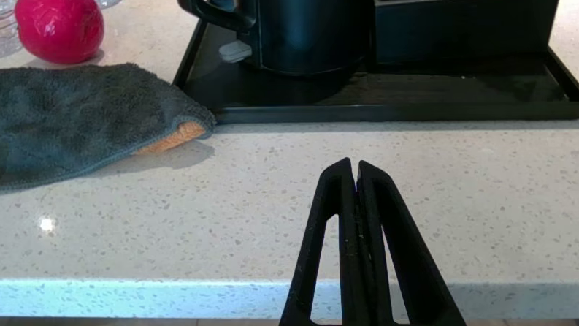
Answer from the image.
Find the depth of the spot at pixel (539,200). Measure in cm. Leave out the unit. -> 33.0
How much distance separates the camera from the spot at pixel (255,303) in cm? Leave out the unit. -> 30.4
Which of these is closer to the viewer: the spot at pixel (202,30) or the spot at pixel (217,239)? -> spot at pixel (217,239)
